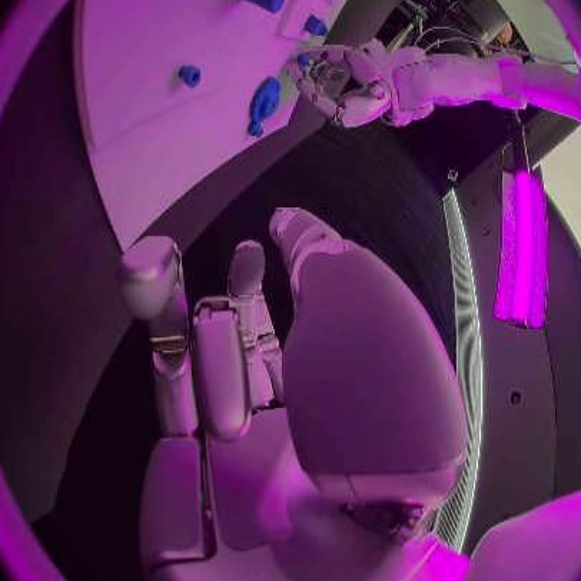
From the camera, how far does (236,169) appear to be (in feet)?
1.107

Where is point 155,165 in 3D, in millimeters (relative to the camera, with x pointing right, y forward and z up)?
(-136, 151, 99)

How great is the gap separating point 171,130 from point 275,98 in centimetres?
17.5

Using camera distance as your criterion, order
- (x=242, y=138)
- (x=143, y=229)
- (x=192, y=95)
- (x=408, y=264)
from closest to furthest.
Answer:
1. (x=192, y=95)
2. (x=143, y=229)
3. (x=242, y=138)
4. (x=408, y=264)

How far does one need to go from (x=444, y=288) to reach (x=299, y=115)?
183.3 cm

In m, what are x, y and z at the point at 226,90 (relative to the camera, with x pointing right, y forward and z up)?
(-0.076, 0.169, 0.181)

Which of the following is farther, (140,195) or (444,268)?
(444,268)

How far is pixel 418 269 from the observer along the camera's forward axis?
1344mm

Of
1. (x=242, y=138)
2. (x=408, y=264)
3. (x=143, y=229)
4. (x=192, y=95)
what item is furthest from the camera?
(x=408, y=264)

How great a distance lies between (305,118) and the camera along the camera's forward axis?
18.63 inches

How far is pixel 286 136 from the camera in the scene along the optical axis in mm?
459

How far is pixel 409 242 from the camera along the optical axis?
1.393 metres

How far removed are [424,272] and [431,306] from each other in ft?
0.796

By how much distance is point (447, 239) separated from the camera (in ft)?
6.049

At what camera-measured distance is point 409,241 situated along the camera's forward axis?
55.12 inches

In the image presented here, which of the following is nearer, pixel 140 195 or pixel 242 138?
pixel 140 195

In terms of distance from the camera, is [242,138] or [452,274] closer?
[242,138]

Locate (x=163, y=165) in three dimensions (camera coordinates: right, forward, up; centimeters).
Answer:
(-13.4, 16.3, 10.4)

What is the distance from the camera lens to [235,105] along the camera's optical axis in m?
0.200

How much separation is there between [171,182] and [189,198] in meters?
0.065

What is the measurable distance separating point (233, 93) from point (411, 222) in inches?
70.19

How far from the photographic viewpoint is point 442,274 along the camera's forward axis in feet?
5.077

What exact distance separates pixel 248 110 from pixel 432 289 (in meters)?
1.724
